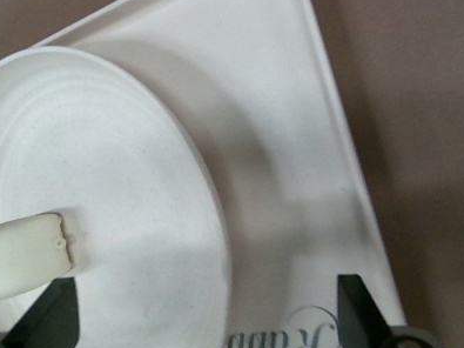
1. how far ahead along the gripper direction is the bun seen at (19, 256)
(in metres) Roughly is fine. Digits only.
0.06
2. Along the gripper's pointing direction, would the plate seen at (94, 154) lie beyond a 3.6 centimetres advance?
Yes.
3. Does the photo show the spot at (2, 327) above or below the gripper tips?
Below.
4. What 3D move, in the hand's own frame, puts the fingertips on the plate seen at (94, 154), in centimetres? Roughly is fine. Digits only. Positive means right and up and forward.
(-6, 3, 7)
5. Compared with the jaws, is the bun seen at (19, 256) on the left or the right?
left
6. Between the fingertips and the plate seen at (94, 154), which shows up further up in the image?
The plate seen at (94, 154).
